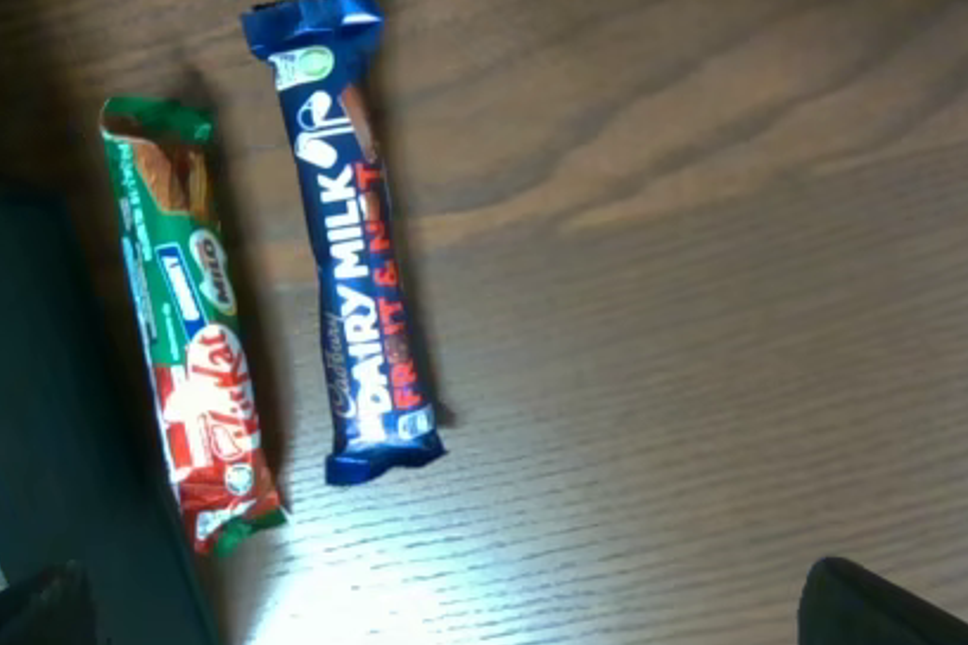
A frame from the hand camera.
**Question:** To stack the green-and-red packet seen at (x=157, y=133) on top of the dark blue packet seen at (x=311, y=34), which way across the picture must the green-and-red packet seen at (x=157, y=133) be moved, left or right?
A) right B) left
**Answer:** A) right

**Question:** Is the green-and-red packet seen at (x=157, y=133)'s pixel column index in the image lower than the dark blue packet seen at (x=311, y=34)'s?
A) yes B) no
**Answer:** A) yes

